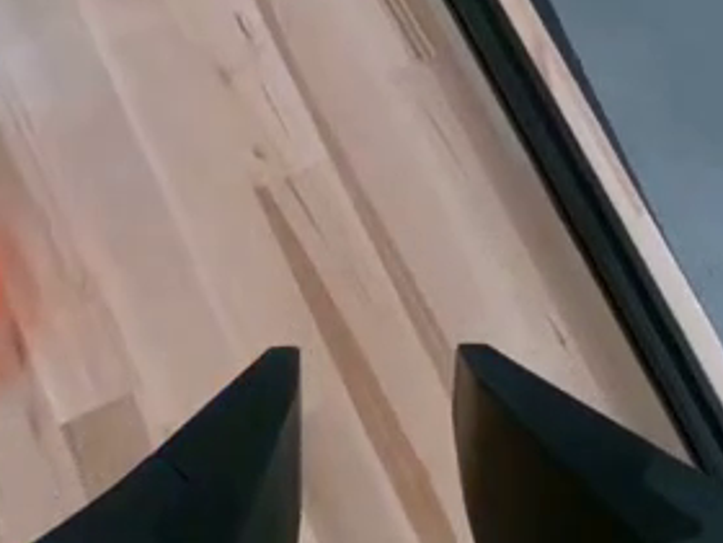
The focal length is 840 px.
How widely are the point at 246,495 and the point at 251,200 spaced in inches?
15.09

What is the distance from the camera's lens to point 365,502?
1.377 feet

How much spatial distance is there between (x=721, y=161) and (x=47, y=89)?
1354mm

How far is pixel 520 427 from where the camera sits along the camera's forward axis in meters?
0.082

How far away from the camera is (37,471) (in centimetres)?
40.1

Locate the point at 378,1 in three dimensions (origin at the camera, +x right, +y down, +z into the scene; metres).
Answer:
(0.009, -0.155, 0.475)

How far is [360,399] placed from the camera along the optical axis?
16.90 inches

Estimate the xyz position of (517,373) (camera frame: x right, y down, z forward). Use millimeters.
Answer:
(17, 11, 96)

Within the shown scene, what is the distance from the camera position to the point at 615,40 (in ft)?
5.079

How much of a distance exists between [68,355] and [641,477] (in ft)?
1.257

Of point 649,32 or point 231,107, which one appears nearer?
point 231,107

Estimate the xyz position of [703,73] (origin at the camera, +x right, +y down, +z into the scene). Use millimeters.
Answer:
(622, -362, 1555)

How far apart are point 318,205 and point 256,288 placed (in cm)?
5.6

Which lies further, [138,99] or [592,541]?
[138,99]

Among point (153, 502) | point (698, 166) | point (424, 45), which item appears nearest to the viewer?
point (153, 502)

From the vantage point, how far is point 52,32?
0.447m

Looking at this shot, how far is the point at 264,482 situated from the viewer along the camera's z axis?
0.231 feet

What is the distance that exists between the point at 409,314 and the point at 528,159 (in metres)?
0.111

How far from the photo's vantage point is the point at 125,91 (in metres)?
0.445

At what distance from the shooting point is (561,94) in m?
0.473

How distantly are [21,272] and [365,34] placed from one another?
22.8 centimetres

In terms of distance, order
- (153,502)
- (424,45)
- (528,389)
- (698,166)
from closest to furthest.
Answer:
(153,502)
(528,389)
(424,45)
(698,166)

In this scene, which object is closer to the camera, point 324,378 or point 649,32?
point 324,378
